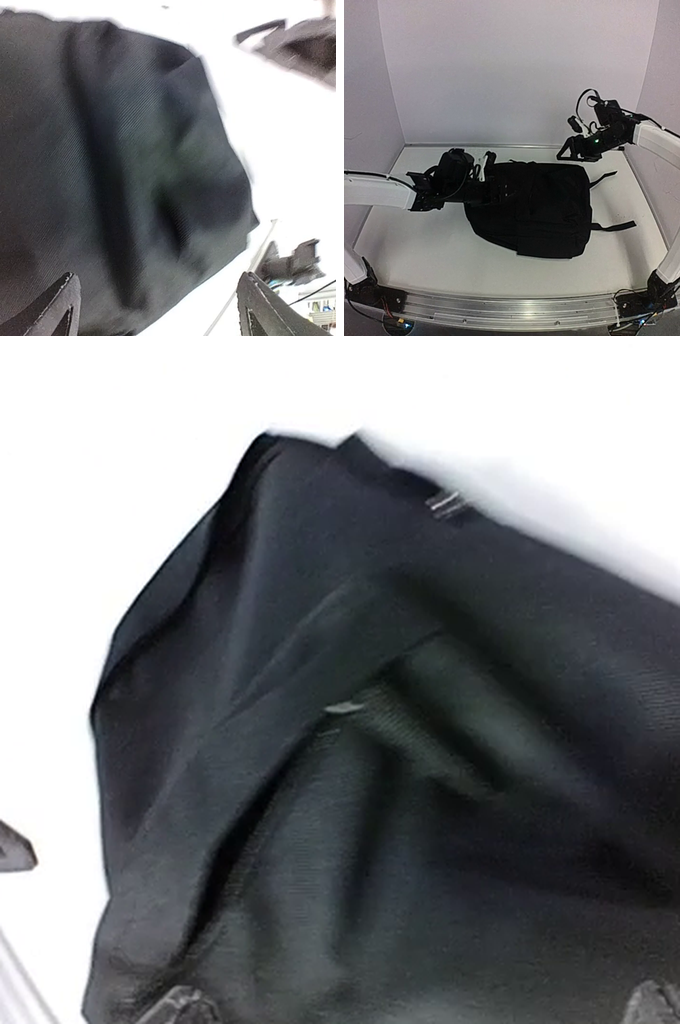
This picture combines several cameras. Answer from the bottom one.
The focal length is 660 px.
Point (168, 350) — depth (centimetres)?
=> 56.6
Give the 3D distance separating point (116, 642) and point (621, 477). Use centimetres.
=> 30.2
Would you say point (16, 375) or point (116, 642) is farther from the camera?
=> point (16, 375)
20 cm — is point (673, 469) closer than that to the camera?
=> No.
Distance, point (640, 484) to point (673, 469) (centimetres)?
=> 1.9
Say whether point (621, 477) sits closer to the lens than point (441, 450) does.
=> Yes.
